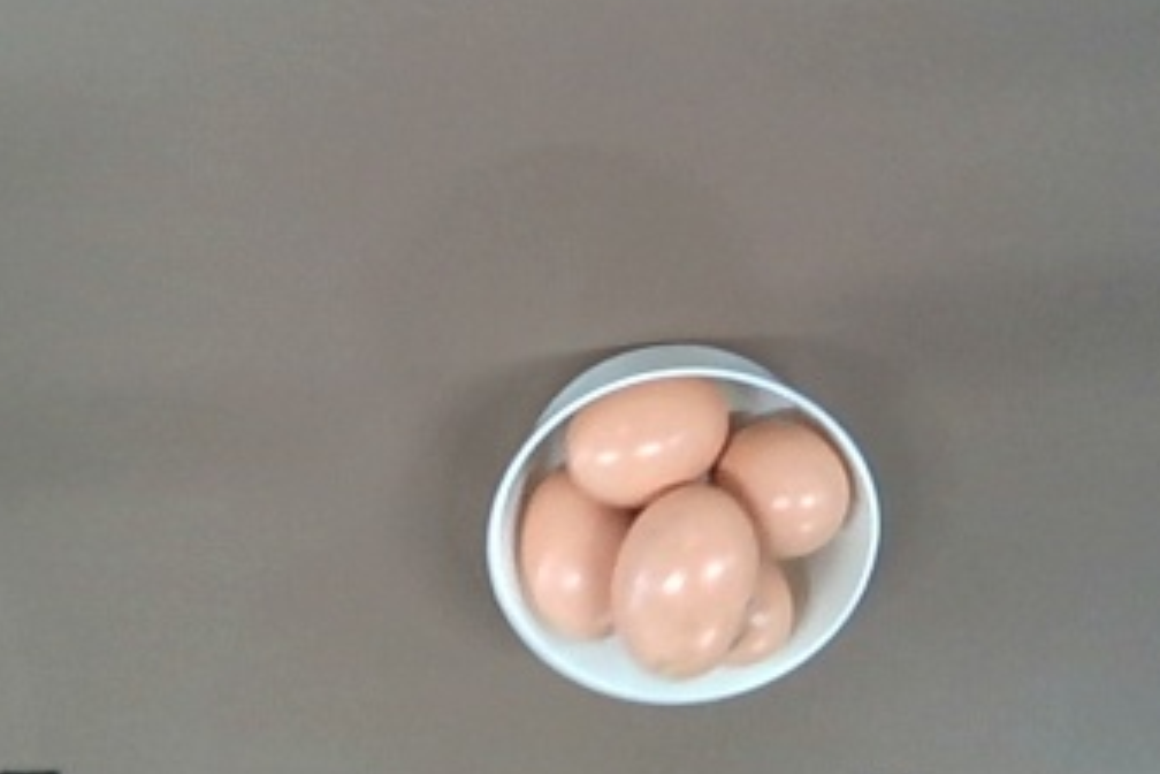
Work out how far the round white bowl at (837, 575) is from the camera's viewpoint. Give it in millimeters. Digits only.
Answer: 417
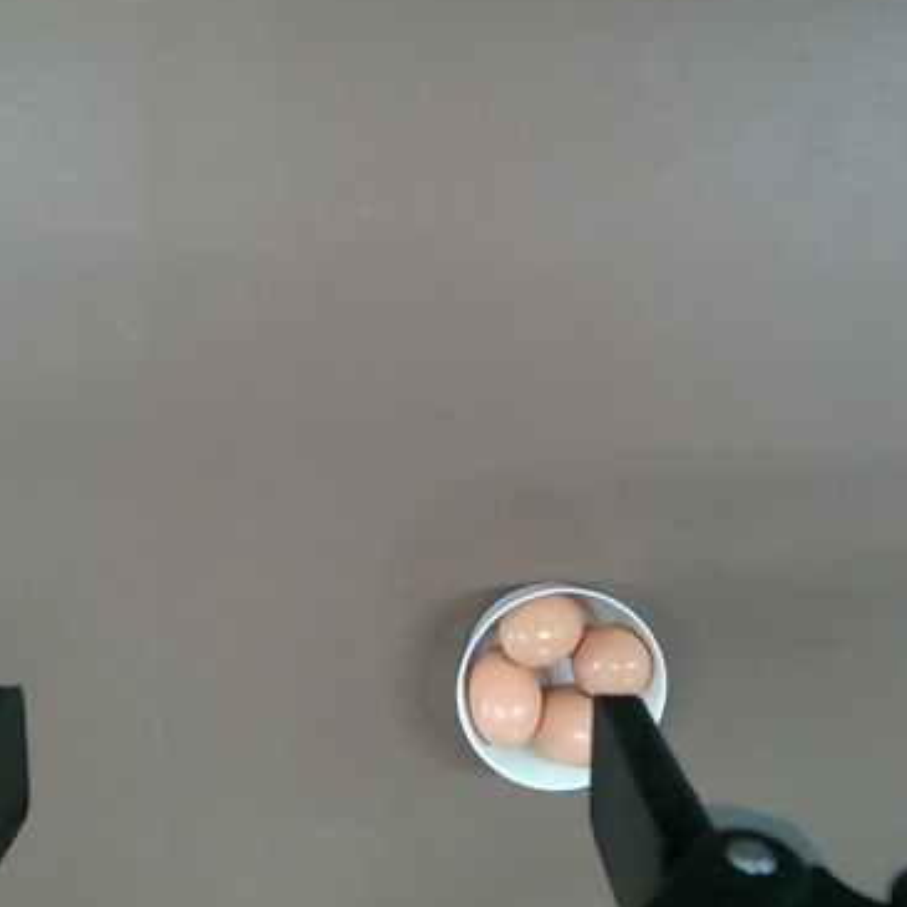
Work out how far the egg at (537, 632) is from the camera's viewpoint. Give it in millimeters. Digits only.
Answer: 528
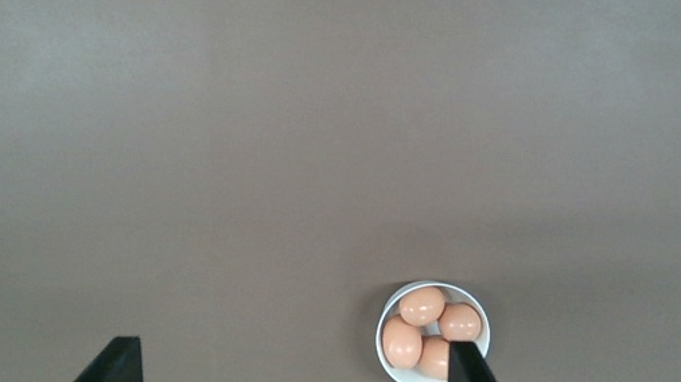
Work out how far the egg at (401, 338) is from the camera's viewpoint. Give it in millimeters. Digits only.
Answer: 532
